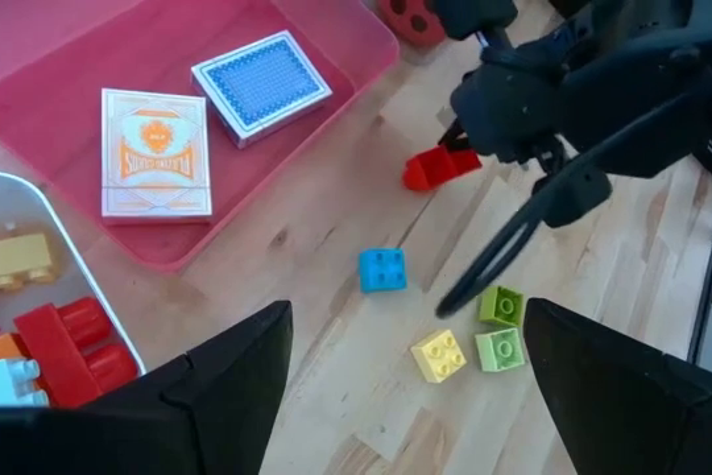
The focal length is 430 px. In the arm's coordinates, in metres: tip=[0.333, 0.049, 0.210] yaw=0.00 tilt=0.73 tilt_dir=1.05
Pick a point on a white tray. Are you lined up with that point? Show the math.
White tray: at (28, 304)
Where the gripper would land if it went straight down: (263, 345)
Offset right in the picture ≈ -0.142 m
Offset up in the picture ≈ 0.022 m
Picture right, in the arm's axes = (cos(yaw), sin(yaw)) = (cos(0.00), sin(0.00)) = (1.000, 0.000)
Picture up, in the arm's axes = (-sin(yaw), cos(yaw)) = (0.000, 1.000)
Move = offset right · picture right + offset up · picture up = -0.142 · (1.000, 0.000) + 0.022 · (0.000, 1.000) = (-0.142, 0.022) m
Goal = tip + move = (0.333, 0.049) + (-0.142, 0.022) = (0.191, 0.071) m
Distance to move = √((-0.142)² + 0.022²) = 0.144 m
Lined up (within 0.02 m)? 0.144 ≥ 0.02, so no
